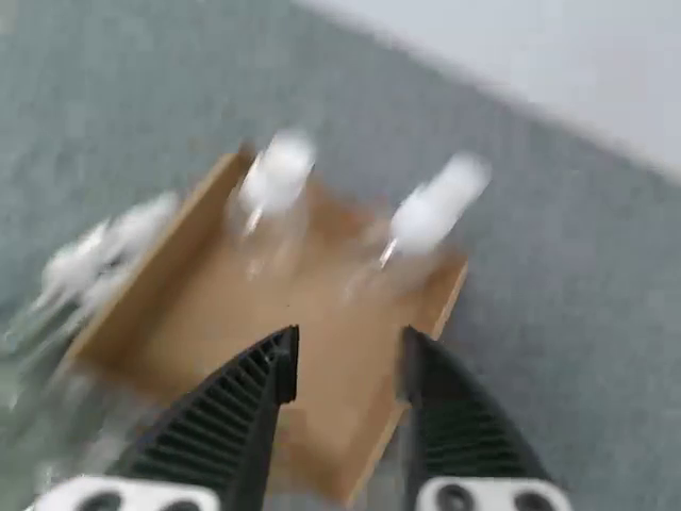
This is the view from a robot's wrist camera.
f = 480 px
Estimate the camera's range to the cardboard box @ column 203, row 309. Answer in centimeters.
It's roughly 30.9cm from the lens.
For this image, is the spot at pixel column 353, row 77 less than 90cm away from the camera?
Yes
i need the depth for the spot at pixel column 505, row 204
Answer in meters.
Its depth is about 0.369m.
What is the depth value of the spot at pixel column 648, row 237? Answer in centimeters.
37.8cm from the camera.
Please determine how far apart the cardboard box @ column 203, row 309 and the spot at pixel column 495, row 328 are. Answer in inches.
About 7.7in.
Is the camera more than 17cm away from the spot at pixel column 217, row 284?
Yes
